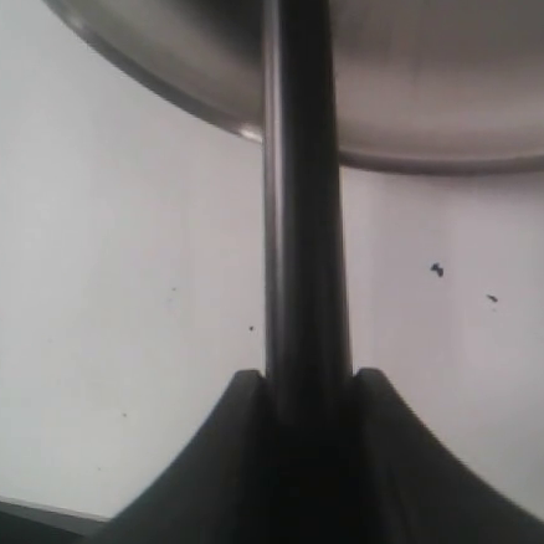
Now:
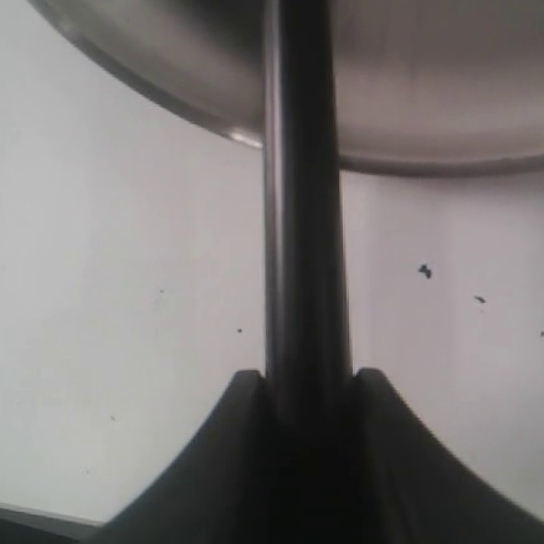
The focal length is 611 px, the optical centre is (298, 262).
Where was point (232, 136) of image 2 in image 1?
[242, 133]
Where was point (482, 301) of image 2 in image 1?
[494, 300]
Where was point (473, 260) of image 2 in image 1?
[482, 259]
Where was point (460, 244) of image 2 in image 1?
[468, 243]
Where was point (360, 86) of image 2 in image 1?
[370, 84]
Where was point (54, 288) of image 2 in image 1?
[62, 285]
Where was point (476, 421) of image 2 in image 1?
[483, 420]
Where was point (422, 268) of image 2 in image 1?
[434, 267]
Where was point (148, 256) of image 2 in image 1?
[156, 253]
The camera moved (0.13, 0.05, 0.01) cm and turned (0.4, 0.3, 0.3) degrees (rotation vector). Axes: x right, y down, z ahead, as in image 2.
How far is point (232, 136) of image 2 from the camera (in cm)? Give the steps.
In image 1: (242, 133)
Lens distortion: small
Corrected for the turn = (242, 133) rotated by (-0.4, -0.3, -0.3) degrees = (238, 138)
Shift in x = 238 - 232 = 6 px, too small to triangulate
Estimated depth ≈ 14.4 cm
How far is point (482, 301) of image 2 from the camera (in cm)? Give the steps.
In image 1: (494, 300)
Lens distortion: small
Corrected for the turn = (494, 300) rotated by (-0.4, -0.3, -0.3) degrees = (491, 303)
Shift in x = 491 - 482 = 9 px, too small to triangulate
Estimated depth ≈ 14.9 cm
